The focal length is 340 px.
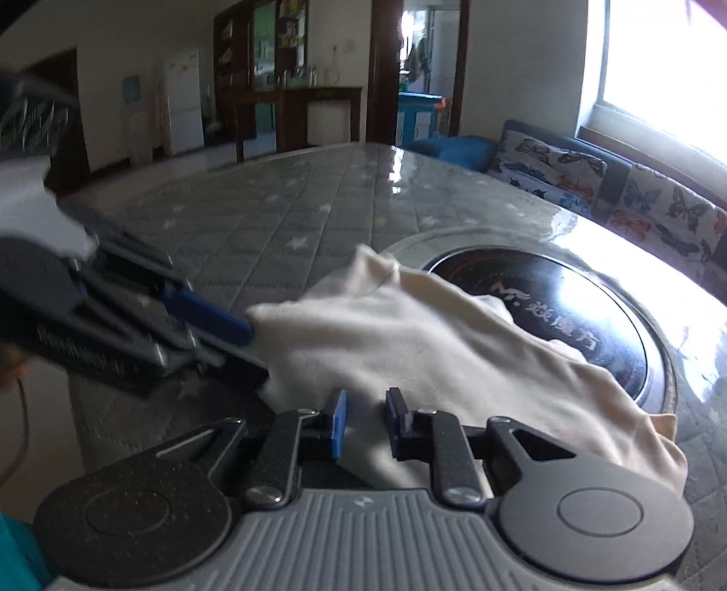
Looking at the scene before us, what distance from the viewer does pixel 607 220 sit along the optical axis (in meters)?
1.285

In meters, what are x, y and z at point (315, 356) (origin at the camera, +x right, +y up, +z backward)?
(-0.027, -0.023, -0.188)

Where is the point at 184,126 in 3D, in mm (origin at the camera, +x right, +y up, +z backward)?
(-2258, 2393, -3335)

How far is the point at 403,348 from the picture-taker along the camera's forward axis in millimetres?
196

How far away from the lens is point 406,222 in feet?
1.269

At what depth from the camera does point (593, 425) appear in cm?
15.4

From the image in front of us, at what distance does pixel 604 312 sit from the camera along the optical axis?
27.0 cm

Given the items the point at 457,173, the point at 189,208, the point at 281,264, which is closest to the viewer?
the point at 281,264

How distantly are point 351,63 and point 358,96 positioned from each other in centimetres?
32.0

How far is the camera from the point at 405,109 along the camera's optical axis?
2835 millimetres

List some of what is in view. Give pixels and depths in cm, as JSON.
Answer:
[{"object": "inset", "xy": [567, 296], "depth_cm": 28.6}]

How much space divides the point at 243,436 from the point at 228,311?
0.188 m

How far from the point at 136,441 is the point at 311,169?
0.516 metres

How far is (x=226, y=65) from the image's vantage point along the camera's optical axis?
3.358 meters

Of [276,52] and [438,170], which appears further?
[276,52]

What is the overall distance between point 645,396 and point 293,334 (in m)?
0.267

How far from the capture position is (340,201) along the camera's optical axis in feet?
1.405

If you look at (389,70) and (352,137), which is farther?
(352,137)
